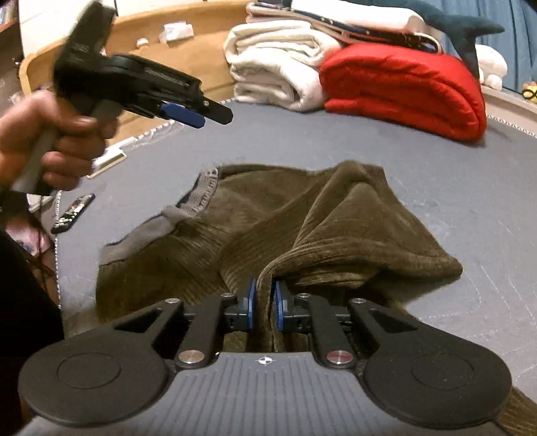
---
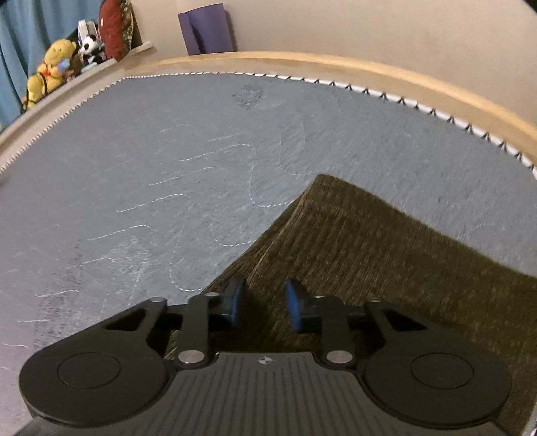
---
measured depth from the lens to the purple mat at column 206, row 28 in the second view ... 76.9 centimeters.
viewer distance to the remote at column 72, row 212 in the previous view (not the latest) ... 56.7 centimeters.
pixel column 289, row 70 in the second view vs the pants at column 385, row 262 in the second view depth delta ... 28.9 centimeters.
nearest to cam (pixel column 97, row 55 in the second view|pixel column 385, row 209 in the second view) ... Pixel column 385, row 209 in the second view.
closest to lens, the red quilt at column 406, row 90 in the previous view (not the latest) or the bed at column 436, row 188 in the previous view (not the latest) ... The bed.
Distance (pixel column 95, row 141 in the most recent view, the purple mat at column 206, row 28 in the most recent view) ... 71.7 centimeters.
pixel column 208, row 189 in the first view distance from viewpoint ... 44.2 centimeters.
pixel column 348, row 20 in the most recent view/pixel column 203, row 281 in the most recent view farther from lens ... Pixel column 348, row 20 in the most recent view.
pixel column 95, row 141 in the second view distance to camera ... 43.2 centimeters.
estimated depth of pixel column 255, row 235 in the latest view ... 19.7 centimeters.
